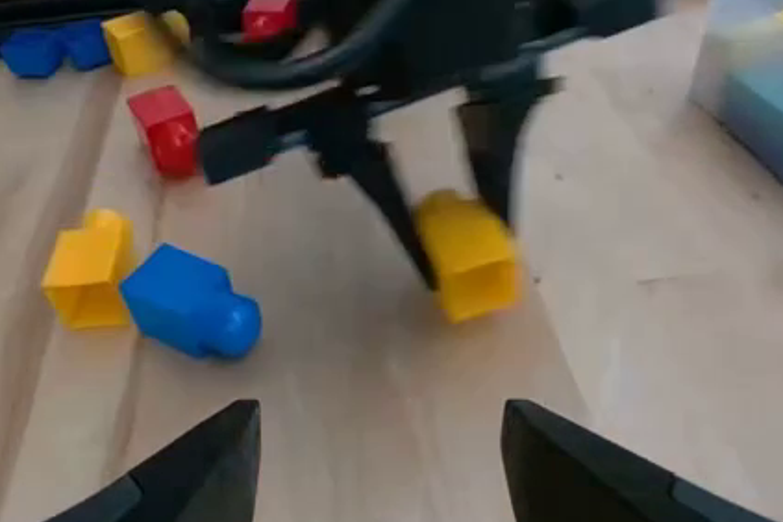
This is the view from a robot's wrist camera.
Distance from the end of the fingers to the blue block at pixel (187, 308), please. (Unit: centimeters)
Answer:
16.3 centimetres
How far apart sideways are the gripper tips and the yellow brick at pixel (139, 49), and in what direction? (Unit: centimeters)
Answer:
left: 14.8 centimetres
25 centimetres forward along the gripper axis — would that still leave it short of the yellow block at pixel (463, 232)?
Answer:
no
left or right for the yellow block at pixel (463, 232)
Answer:
right
Along the gripper's own up/down axis, how far is the yellow brick at pixel (139, 49) from the gripper's pointing line? (Unit: centimeters)
Answer:
up: 8.7 centimetres
